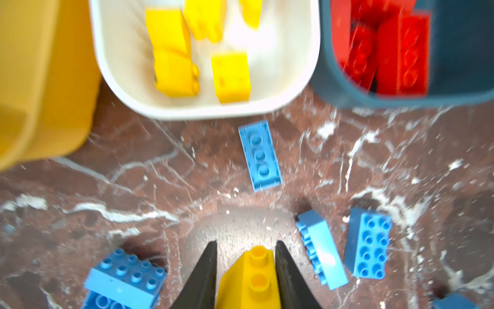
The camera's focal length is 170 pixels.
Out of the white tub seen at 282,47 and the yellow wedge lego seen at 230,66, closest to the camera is the yellow wedge lego.
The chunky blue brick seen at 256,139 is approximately 0.032 m in width.
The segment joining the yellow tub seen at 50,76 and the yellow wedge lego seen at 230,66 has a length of 0.134 m.
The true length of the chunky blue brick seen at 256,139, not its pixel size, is 0.066 m.
